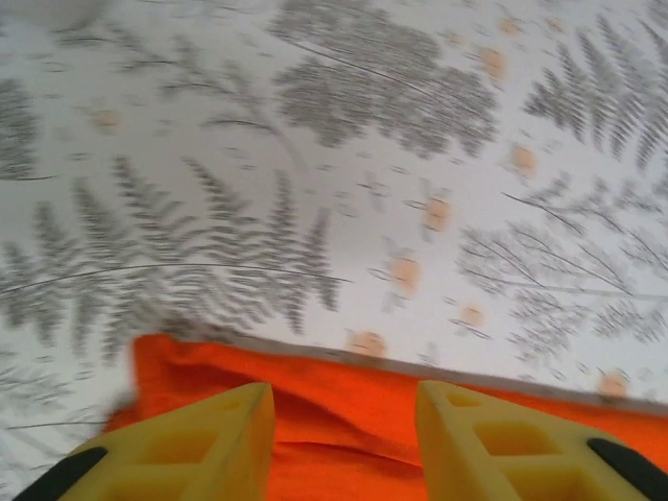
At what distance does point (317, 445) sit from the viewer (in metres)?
0.179

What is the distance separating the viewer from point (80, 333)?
0.171m

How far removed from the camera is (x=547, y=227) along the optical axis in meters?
0.222

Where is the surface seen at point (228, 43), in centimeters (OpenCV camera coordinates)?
(-5.4, -10.3, 20.0)

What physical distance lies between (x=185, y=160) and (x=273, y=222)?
5.0 cm

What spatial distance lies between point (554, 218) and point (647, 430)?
0.391 feet

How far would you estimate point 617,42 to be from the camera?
0.249m

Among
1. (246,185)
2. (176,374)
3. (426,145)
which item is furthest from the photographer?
(426,145)

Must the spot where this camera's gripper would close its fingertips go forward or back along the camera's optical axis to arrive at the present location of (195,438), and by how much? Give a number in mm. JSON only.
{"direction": "back", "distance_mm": 23}

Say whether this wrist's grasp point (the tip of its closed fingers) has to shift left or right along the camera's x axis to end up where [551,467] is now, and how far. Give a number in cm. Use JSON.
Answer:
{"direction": "right", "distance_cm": 2.9}

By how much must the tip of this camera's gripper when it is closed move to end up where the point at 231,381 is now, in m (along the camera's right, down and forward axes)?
(-0.047, 0.021, 0.077)

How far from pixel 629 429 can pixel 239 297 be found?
20.8cm

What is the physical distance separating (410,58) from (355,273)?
121 millimetres

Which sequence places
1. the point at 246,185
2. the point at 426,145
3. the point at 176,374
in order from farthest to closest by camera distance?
the point at 426,145, the point at 246,185, the point at 176,374

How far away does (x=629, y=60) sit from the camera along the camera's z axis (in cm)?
24.9

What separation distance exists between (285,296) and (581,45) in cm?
23.1

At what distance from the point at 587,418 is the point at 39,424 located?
0.253m

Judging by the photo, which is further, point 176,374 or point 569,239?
point 569,239

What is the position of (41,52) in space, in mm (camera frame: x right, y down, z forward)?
(-134, -90, 182)

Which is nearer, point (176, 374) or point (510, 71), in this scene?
point (176, 374)

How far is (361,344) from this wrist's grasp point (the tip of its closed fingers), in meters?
0.101

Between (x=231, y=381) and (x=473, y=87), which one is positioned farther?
(x=473, y=87)

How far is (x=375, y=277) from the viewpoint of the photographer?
0.653 feet

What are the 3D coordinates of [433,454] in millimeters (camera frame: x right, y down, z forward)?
(19, 40, 79)

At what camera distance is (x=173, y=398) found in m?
0.164

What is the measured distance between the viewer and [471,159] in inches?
8.59

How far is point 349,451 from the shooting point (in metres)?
0.182
